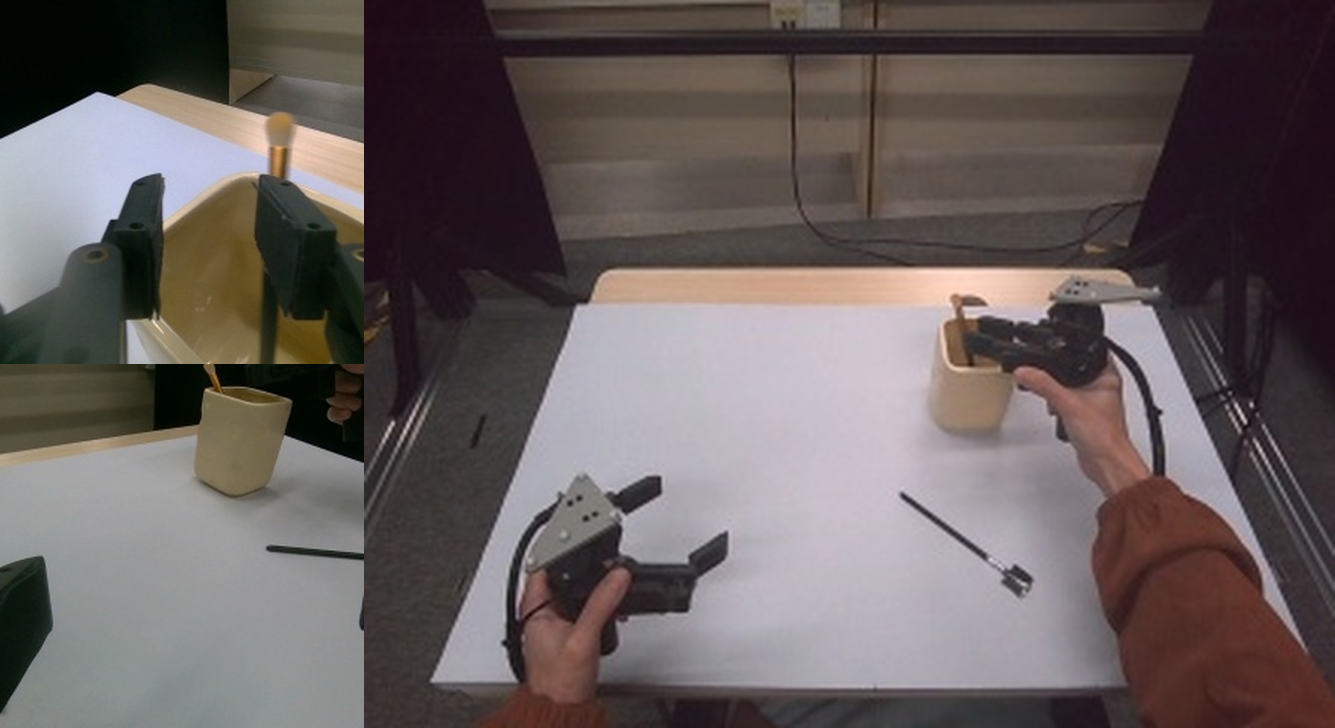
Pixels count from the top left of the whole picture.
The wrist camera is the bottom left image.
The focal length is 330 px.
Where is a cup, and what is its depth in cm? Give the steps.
Pixel: (241, 442)
Opposite edges: (197, 431), (280, 451)
Size in the image = sqrt((280 - 197)^2 + (451 - 431)^2) = 85 px
Actual size ≈ 10.1 cm
Distance from the camera = focal length * actual size / size in the image = 330 * 10.1 / 85 = 39.2 cm
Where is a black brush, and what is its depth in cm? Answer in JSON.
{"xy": [325, 553], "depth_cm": 31.8}
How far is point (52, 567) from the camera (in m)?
0.264
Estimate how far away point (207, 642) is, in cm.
22.0
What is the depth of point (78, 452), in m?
0.530
